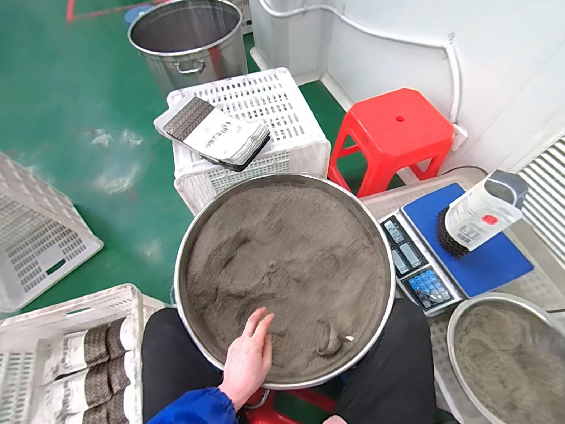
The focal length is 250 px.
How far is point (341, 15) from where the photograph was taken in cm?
140.7

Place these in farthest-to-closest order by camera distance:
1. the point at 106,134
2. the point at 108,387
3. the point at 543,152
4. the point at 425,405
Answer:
the point at 106,134
the point at 108,387
the point at 543,152
the point at 425,405

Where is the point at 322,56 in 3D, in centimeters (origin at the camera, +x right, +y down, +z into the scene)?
(26.9, -103.3, 169.1)

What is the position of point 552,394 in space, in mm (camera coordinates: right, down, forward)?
(571, 387, 535)

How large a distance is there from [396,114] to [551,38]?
0.391 metres

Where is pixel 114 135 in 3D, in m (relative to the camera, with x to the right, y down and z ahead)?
(-1.106, -0.502, 1.670)

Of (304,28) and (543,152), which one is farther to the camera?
(304,28)

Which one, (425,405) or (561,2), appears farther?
(561,2)

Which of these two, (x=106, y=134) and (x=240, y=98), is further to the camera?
(x=106, y=134)

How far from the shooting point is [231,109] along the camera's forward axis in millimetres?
799

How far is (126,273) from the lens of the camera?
1.271 meters

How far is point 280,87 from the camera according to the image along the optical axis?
32.14 inches

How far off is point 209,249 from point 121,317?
546 mm

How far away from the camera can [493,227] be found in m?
0.492

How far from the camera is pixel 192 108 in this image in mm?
685

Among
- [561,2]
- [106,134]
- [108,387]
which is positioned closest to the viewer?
[561,2]

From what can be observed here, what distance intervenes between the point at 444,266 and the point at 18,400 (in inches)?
48.91

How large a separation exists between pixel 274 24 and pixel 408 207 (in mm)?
1404

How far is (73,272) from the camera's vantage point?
1184 mm

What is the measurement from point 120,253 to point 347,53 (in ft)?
5.698

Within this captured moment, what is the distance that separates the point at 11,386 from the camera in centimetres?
72.8

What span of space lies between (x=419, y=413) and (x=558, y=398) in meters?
0.356

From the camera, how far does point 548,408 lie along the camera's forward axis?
0.522m
